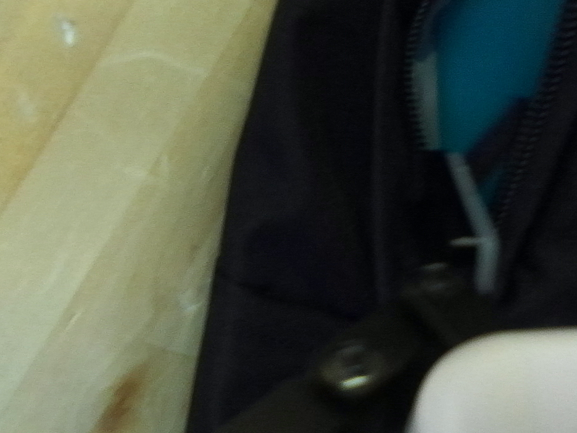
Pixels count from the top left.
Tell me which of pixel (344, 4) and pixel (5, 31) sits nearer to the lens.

Going with pixel (5, 31).

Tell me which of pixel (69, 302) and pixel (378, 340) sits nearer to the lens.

Going with pixel (378, 340).

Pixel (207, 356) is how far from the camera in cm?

20 cm, roughly.

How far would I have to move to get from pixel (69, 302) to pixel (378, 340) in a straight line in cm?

The distance is about 10 cm.

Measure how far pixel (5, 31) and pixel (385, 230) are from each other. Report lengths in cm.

They're about 11 cm apart.

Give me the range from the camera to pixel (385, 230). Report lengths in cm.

That's 18 cm.

